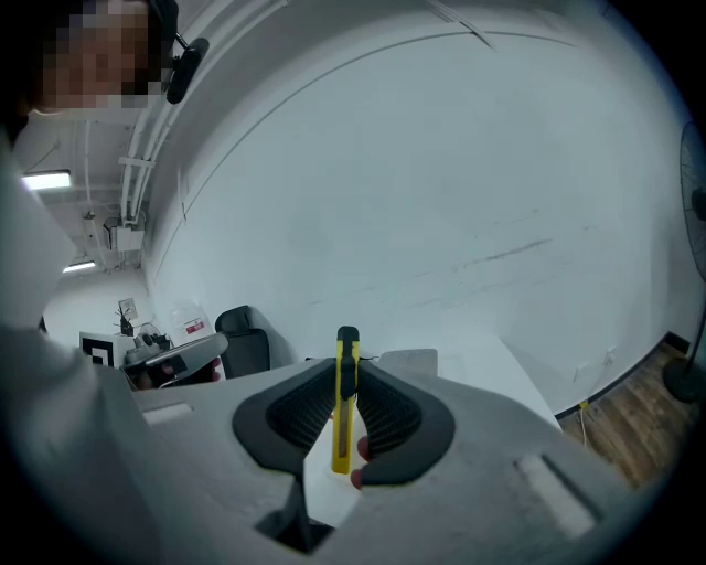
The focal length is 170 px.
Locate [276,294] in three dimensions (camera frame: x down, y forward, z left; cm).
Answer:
(7.6, 82.7, 38.9)

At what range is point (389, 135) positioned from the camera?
0.485 m

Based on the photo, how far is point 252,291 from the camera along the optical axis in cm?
89.6

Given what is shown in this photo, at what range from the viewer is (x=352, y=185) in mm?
578

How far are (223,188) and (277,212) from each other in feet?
1.743

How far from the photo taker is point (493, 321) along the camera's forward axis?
0.500 meters

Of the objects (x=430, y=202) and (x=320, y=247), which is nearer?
(x=430, y=202)

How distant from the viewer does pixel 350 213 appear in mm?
607

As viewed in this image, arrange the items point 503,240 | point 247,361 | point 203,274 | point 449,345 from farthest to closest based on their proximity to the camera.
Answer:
point 203,274
point 247,361
point 449,345
point 503,240

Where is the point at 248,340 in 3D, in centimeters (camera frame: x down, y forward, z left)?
(36.9, 88.6, 61.7)

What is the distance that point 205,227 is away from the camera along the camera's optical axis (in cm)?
96.1

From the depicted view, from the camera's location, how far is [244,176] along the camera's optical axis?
2.423 feet

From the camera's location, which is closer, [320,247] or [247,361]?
[320,247]

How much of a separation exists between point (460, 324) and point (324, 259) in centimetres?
59.4

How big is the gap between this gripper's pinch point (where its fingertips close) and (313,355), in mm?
823

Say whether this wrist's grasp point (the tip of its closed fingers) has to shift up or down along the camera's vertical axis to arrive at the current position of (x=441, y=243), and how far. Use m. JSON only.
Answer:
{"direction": "up", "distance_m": 0.176}

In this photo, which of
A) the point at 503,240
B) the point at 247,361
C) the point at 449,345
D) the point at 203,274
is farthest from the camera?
the point at 203,274

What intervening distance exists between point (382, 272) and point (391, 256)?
0.067 m

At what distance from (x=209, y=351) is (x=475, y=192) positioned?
0.749 meters

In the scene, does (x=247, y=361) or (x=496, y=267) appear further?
(x=247, y=361)

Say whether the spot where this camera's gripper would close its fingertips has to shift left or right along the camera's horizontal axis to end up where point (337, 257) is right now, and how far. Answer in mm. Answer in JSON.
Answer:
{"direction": "left", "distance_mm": 49}

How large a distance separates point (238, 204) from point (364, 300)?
864 mm

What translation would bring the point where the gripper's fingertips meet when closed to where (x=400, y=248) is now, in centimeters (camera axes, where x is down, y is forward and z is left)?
(-16.2, 46.8, -18.5)

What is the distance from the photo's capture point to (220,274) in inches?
39.09

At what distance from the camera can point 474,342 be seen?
1.759ft

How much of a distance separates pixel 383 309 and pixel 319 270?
31.1 centimetres

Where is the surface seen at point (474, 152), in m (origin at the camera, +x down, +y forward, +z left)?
(-0.429, 0.405, -0.420)
